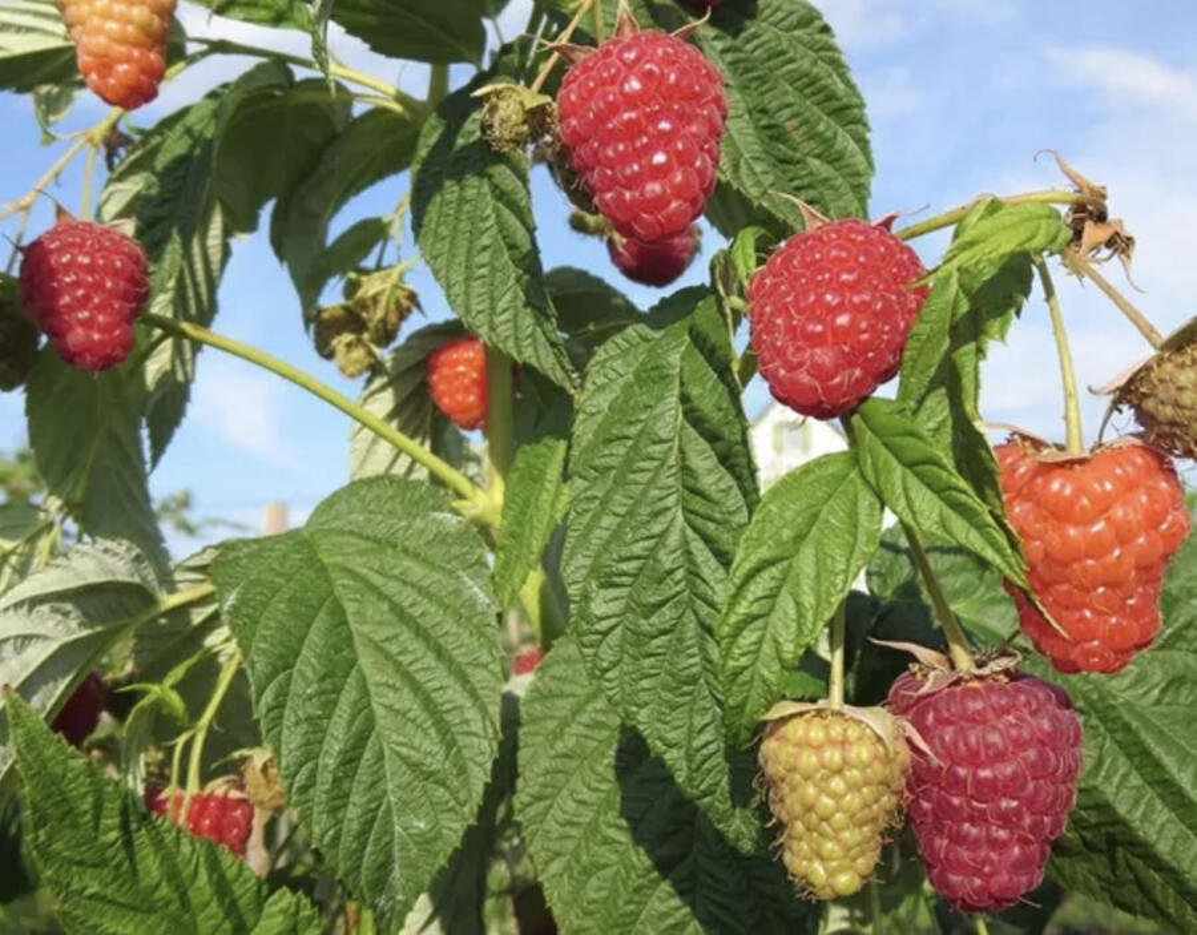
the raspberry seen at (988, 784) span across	1.9 cm
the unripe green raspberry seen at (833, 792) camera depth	27.7 cm
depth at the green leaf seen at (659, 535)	27.7 cm
